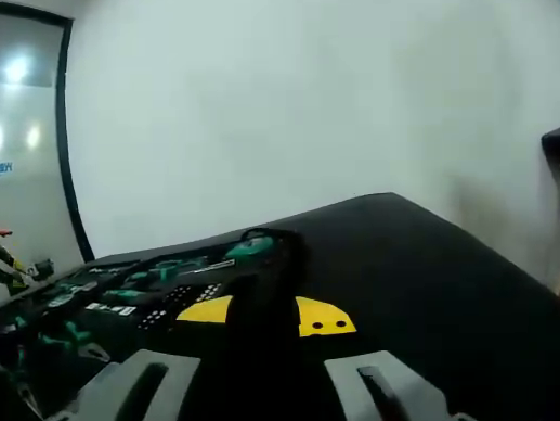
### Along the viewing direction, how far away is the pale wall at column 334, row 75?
Roughly 0.483m

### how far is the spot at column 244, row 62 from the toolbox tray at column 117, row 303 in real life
Roughly 0.605m

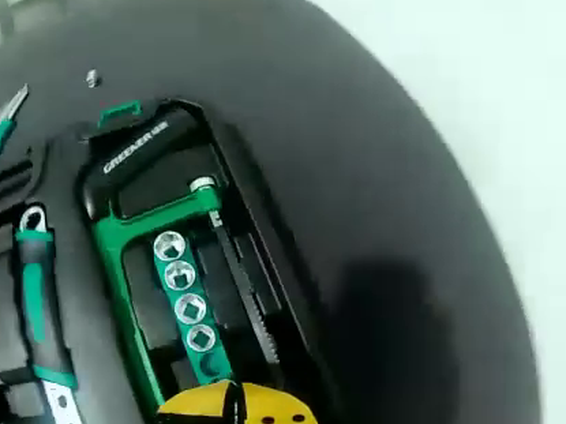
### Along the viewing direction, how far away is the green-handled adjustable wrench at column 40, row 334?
Roughly 0.099m

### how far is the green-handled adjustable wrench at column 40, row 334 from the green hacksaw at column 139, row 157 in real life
Roughly 0.121m

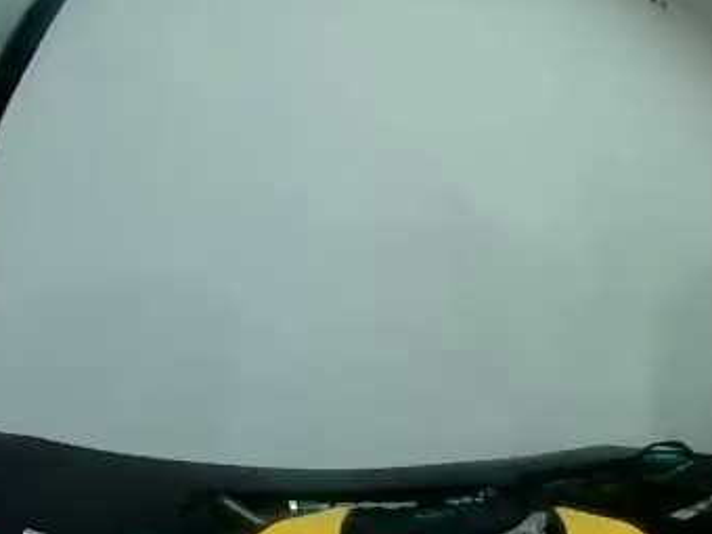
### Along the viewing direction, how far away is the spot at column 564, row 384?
Roughly 0.736m

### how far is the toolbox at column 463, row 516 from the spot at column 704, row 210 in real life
Roughly 1.208m

